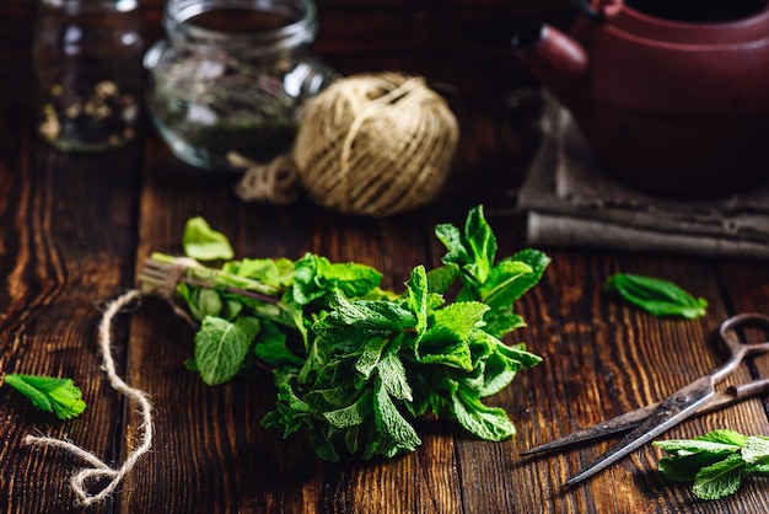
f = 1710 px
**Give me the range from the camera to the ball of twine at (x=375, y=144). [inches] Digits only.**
35.4

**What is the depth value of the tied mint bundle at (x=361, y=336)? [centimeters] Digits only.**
73.3

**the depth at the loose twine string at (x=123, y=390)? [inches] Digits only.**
31.0

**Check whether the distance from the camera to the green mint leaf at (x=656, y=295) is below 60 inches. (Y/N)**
Y

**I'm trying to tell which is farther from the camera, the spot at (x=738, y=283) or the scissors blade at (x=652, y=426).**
spot at (x=738, y=283)

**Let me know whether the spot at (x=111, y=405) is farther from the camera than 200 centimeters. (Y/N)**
N

